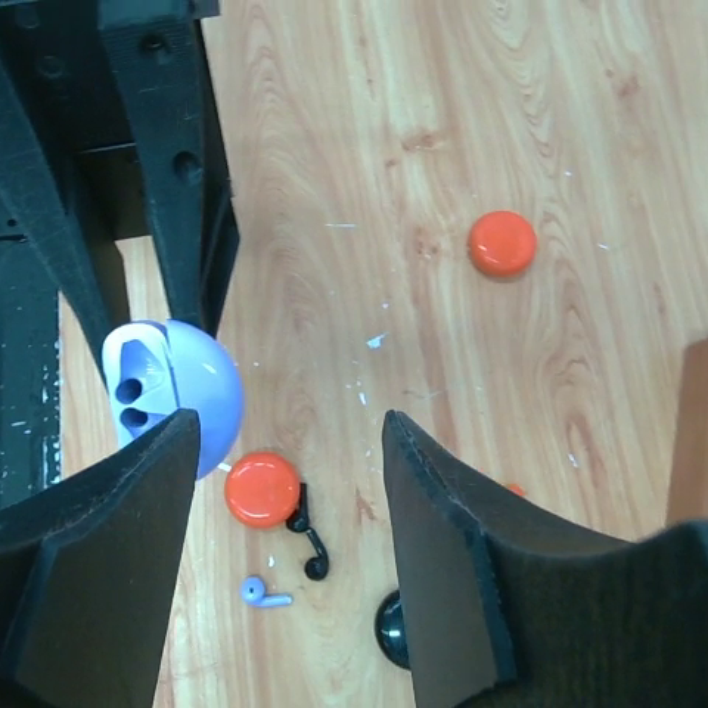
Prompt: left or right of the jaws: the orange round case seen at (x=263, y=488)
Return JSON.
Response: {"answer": "left"}

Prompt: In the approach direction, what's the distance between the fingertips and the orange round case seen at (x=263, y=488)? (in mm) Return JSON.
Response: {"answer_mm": 90}

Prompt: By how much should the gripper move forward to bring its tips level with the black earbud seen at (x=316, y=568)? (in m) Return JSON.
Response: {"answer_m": 0.051}

